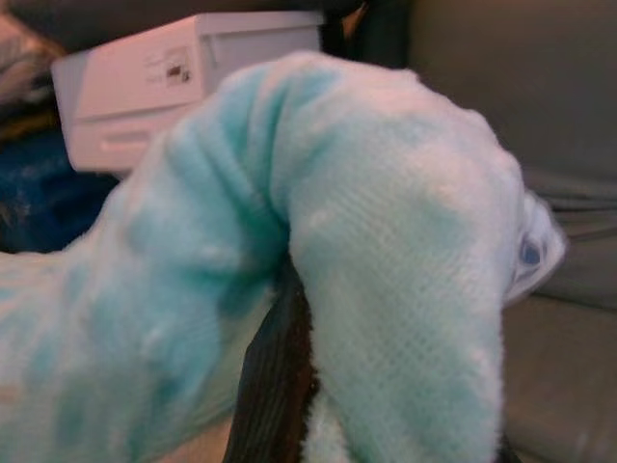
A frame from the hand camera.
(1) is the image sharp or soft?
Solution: soft, a bit blurry overall
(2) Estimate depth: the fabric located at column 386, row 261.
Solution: About 56mm.
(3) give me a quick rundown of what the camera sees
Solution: A fuzzy pale turquoise cloth is bunched up and folded over in the foreground, filling much of the view. Behind it on the left is a white box with a small dark mark on it, and on the right is a dark grey surface that looks like upholstery.
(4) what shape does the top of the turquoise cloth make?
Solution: a rounded arch
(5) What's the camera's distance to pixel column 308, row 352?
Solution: About 61mm.
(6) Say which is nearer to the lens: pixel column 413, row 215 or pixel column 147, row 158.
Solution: Pixel column 413, row 215.
